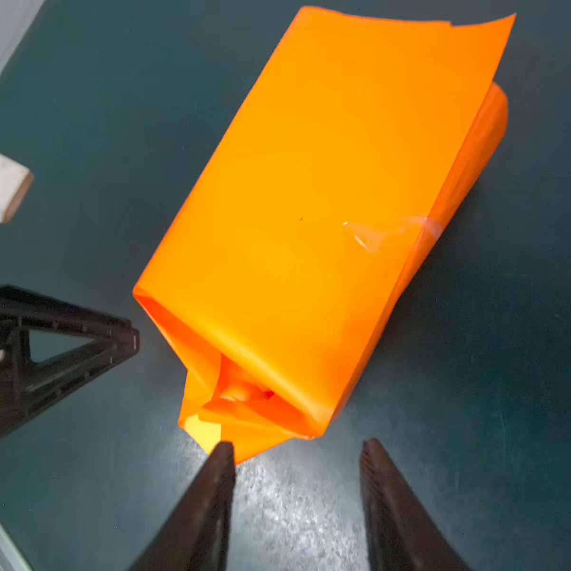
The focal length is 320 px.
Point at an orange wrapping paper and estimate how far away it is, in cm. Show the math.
Pixel: (365, 133)
Opposite edges: (216, 149), (417, 268)
Size in pixels = √((417 - 216)² + (268 - 149)²) = 234 px
True size ≈ 14.4 cm
Distance = focal length × true size / size in pixels = 320 × 14.4 / 234 = 19.7 cm
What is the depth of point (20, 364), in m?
0.18
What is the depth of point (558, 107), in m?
0.23
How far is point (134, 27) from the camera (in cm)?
41.6
